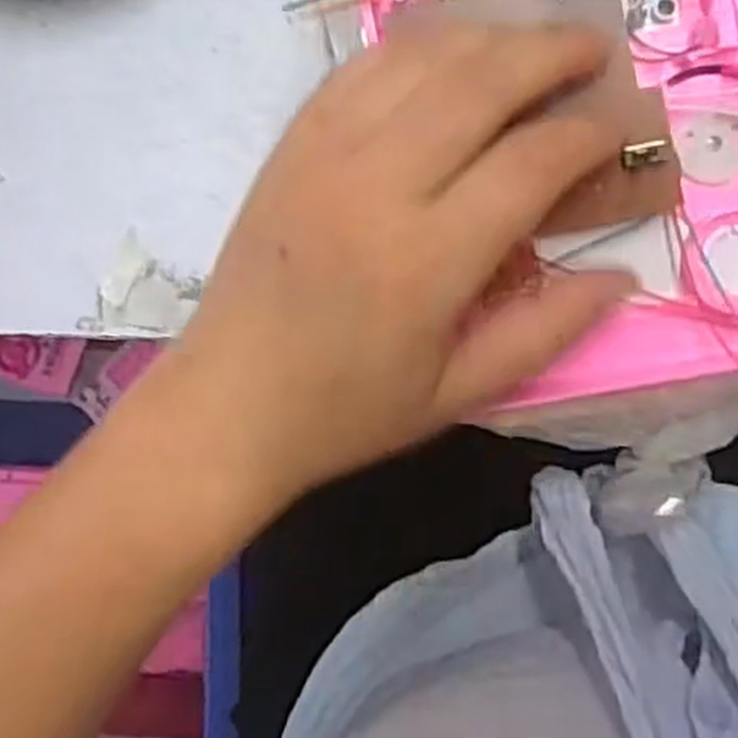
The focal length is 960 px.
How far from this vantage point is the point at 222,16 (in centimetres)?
31.5

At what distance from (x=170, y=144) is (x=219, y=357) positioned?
0.105m

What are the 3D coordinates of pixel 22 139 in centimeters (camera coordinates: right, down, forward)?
(-12.3, -8.3, 33.4)

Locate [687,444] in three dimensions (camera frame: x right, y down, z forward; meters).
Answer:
(0.099, 0.021, 0.305)

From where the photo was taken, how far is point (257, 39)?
0.316m

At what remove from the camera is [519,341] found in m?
0.262

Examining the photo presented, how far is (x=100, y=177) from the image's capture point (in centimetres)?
33.4

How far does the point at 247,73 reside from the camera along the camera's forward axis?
1.050ft

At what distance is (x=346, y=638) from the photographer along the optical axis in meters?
0.415

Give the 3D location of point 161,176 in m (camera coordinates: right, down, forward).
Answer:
(-0.073, -0.069, 0.332)

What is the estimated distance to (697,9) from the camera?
26.4 cm

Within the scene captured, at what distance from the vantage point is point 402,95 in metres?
0.235

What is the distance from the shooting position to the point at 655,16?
0.266 meters
